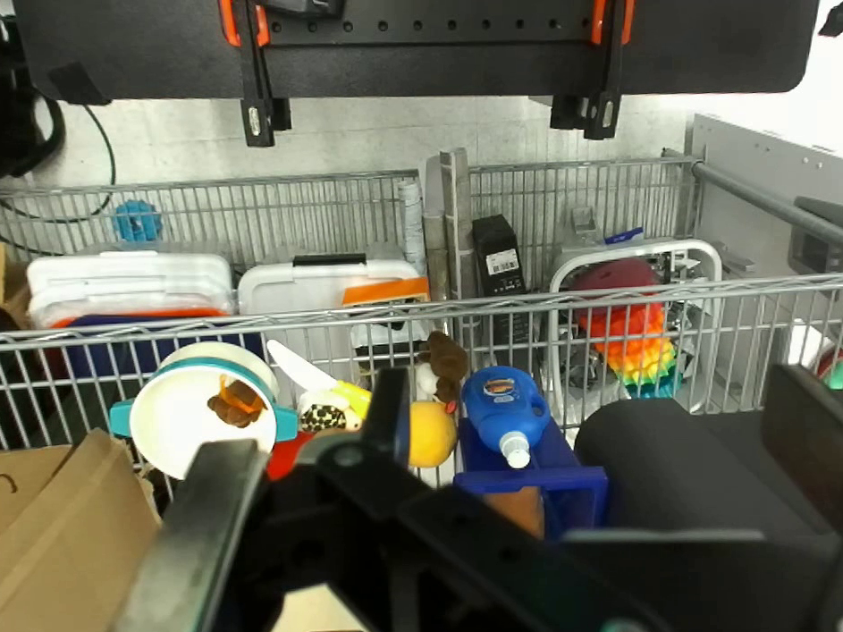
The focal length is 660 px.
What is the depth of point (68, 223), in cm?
120.6
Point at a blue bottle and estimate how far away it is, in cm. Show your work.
Location: (507, 409)
Opposite edges: (477, 432), (542, 396)
Size in the image = sqrt((542 - 477)^2 + (432 - 396)^2) = 74 px
Real size ≈ 7.1 cm
Distance from the camera = focal length * real size / size in the image = 660 * 7.1 / 74 = 63.3 cm
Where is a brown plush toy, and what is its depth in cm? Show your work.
Location: (443, 367)
Opposite edges: (431, 398), (452, 340)
Size in the image = sqrt((452 - 431)^2 + (398 - 340)^2) = 62 px
Real size ≈ 5.9 cm
Distance from the camera = focal length * real size / size in the image = 660 * 5.9 / 62 = 62.8 cm
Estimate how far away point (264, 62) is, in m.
0.481
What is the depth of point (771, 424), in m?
0.158
